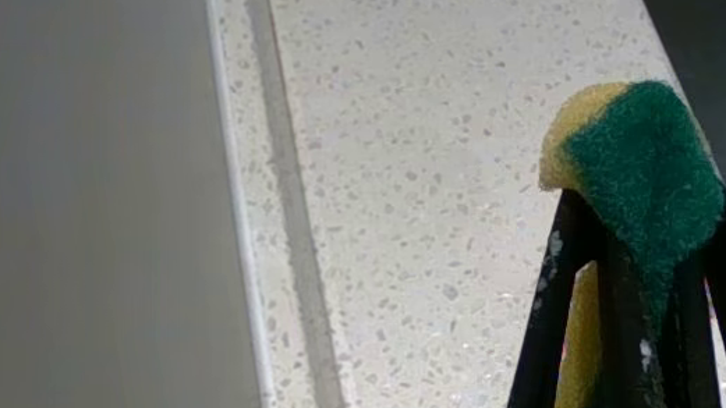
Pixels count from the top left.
point (420,251) depth (cm) = 35.0
estimated depth of point (264,107) (cm) = 34.3
closer to camera (point (315,312) vs point (452,78)) = point (315,312)
estimated depth of point (516,199) (cm) = 35.1
